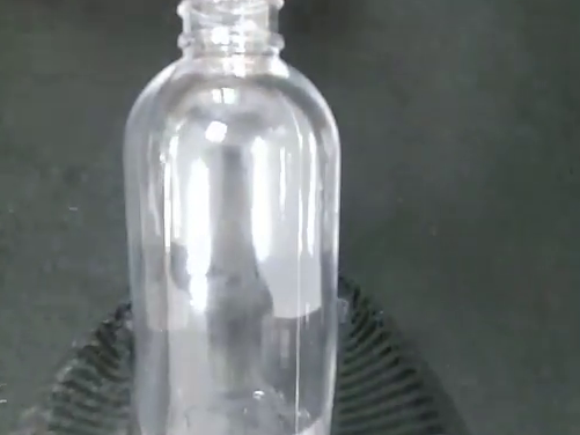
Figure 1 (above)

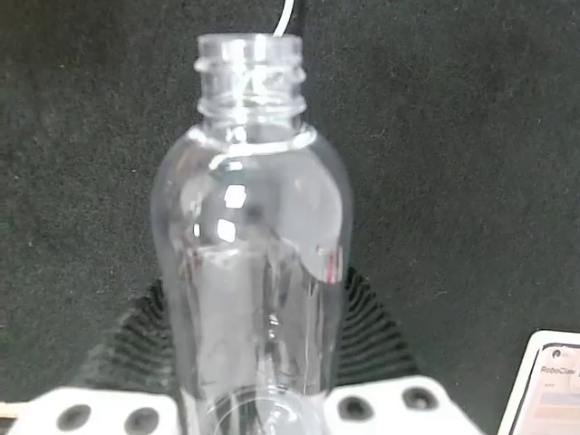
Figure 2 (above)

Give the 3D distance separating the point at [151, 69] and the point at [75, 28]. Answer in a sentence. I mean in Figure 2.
The distance of the point at [151, 69] from the point at [75, 28] is about 3.1 cm.
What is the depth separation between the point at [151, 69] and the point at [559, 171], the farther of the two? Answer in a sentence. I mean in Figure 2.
Along the optical axis, the point at [559, 171] lies beyond the point at [151, 69] by 3.5 cm.
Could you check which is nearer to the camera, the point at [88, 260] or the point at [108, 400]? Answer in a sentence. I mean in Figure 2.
The nearer to the camera, of the point at [88, 260] and the point at [108, 400], is the point at [108, 400].
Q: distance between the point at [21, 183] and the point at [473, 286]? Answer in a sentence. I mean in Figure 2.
The vector from the point at [21, 183] to the point at [473, 286] has a length of 20.7 cm.
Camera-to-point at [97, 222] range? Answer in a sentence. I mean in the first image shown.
The estimated depth of the point at [97, 222] from the camera is 14.7 cm.
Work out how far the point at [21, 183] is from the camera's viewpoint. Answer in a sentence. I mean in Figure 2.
The camera sees the point at [21, 183] at a depth of 16.4 cm.
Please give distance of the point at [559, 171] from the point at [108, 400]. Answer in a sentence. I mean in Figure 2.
The point at [108, 400] lies at a distance from the point at [559, 171] of about 21.4 cm.
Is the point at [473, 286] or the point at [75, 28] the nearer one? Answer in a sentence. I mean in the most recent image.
Of the point at [75, 28] and the point at [473, 286], the one nearer the lens is the point at [75, 28].
